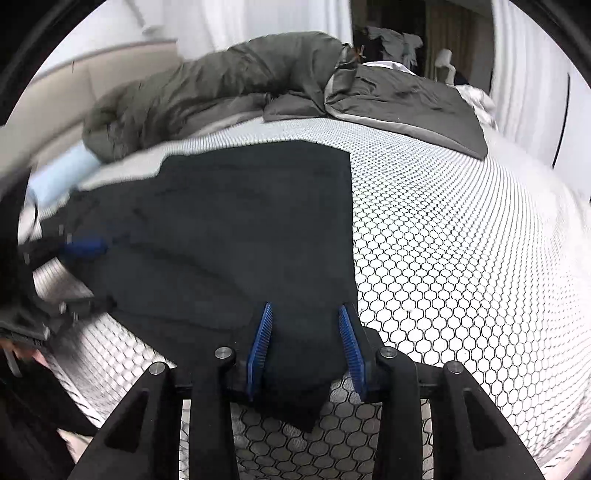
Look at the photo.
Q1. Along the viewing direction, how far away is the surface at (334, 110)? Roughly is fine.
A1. 24 inches

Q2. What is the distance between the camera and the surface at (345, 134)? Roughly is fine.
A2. 18 inches

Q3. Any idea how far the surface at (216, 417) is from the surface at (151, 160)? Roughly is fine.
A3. 27 inches

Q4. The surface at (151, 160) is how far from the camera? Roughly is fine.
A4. 20 inches

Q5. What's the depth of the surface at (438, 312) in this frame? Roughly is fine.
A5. 5 inches

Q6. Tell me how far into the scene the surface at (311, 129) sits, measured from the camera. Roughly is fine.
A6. 20 inches

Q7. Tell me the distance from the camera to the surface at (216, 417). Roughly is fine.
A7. 2 inches

